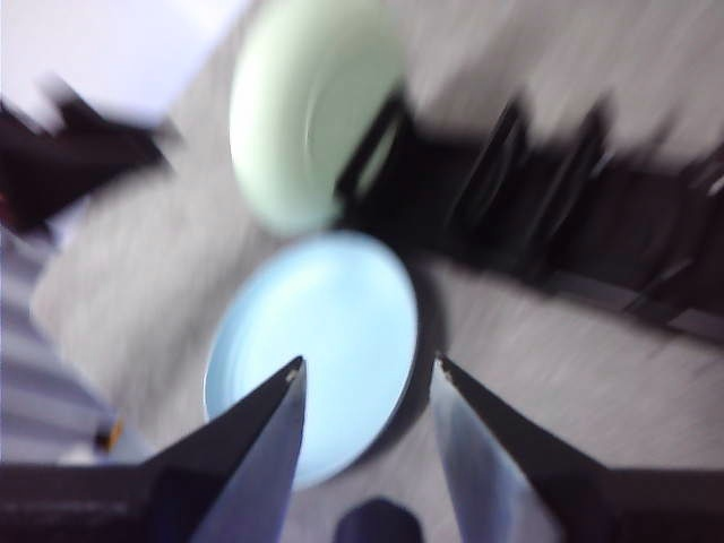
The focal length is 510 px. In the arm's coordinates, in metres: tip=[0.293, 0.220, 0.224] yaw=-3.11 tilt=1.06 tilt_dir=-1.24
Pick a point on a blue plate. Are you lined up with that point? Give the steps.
Blue plate: pixel (317, 329)
Spot straight below the gripper: (541, 511)
Error right in the image ≈ -0.158 m
Error up in the image ≈ 0.150 m
Image right, in the arm's axes = (cos(yaw), sin(yaw)) = (cos(-3.11), sin(-3.11)) = (-1.000, -0.032)
Image up, in the arm's axes = (-sin(yaw), cos(yaw)) = (0.032, -1.000)
Move = error right × image right + error up × image up = -0.158 × (-1.000, -0.032) + 0.150 × (0.032, -1.000) = (0.163, -0.145) m
Target = tip + move = (0.293, 0.220) + (0.163, -0.145) = (0.456, 0.075) m
Distance to move = √(0.163² + (-0.145)²) = 0.218 m
Lined up (within 0.02 m)? 0.218 ≥ 0.02, so no
